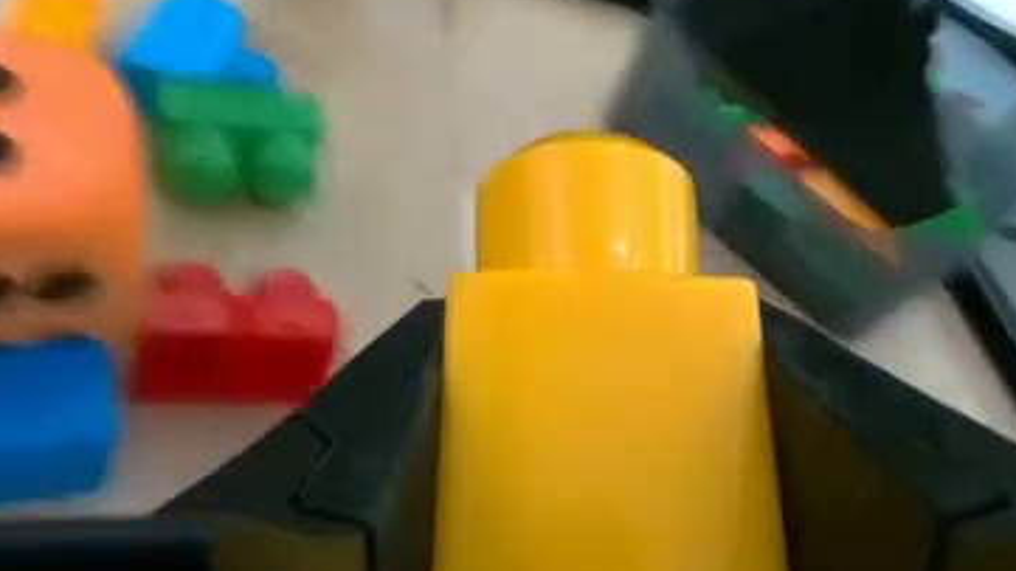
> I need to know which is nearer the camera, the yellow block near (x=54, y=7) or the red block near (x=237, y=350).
The red block is closer.
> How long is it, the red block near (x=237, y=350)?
Approximately 0.060 m.
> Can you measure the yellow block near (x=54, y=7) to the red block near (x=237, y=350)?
That's roughly 0.179 m.
